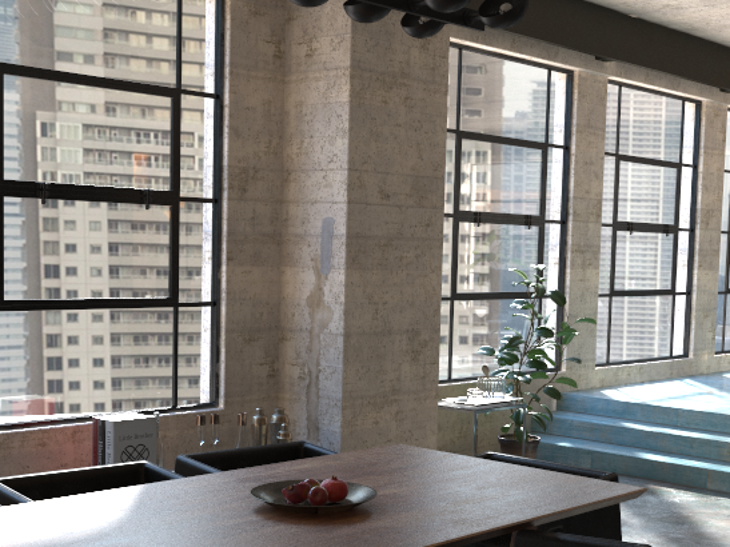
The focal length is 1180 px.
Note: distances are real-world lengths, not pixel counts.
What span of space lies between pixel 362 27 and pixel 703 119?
5.46 metres

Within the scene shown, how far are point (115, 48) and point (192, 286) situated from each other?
4.70ft

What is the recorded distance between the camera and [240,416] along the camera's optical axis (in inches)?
267

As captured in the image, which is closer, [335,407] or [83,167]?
[83,167]

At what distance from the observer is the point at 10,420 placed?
20.8 ft

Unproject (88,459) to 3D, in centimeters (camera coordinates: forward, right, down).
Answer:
(661, -153, 104)

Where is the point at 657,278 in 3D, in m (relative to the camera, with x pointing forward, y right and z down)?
(11.16, 2.78, 0.04)

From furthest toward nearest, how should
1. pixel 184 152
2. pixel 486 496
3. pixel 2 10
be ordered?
pixel 184 152, pixel 2 10, pixel 486 496

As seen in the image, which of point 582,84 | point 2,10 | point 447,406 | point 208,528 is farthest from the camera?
point 582,84

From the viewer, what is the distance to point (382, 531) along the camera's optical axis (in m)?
3.69

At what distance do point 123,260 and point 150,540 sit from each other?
137 inches

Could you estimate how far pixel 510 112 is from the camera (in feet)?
30.8

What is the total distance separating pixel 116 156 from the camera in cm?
677

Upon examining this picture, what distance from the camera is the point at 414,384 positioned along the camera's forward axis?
25.3ft

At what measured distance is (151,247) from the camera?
6956 millimetres

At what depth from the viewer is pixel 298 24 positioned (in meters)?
7.48

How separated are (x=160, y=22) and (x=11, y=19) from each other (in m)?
0.94

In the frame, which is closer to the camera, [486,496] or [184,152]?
[486,496]

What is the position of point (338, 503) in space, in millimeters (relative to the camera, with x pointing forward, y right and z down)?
(4051, -92, 794)

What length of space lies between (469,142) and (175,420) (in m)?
3.33

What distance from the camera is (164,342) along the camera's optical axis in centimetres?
704

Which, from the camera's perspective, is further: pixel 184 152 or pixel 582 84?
pixel 582 84

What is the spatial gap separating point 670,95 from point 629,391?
2942 mm
